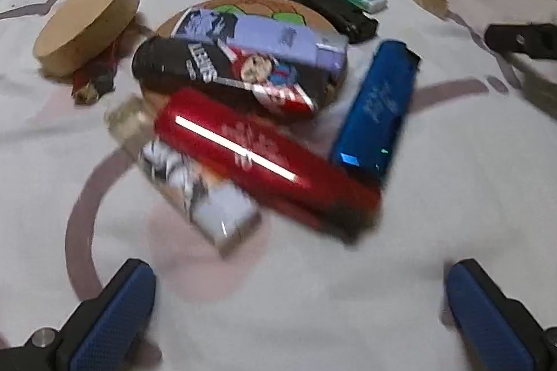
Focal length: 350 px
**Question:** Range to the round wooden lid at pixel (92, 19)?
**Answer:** Approximately 133 mm.

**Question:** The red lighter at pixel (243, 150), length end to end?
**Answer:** Approximately 80 mm.

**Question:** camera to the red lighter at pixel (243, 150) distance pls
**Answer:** Approximately 111 mm.

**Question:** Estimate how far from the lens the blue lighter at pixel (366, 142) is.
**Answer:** Approximately 124 mm.

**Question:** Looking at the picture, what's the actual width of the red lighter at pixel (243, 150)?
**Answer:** Approximately 22 mm.

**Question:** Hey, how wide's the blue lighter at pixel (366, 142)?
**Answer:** Approximately 21 mm.

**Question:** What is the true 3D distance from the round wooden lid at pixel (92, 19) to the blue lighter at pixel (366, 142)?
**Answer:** Approximately 136 mm.

